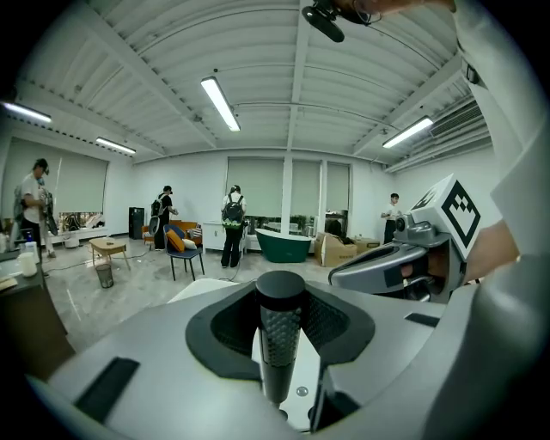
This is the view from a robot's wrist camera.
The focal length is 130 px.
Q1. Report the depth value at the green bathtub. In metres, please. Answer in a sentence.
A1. I'd say 2.5 m.

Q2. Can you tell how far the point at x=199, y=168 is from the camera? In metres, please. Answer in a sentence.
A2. I'd estimate 3.2 m.

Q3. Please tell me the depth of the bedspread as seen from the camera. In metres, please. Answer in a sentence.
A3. I can't see the bedspread here.

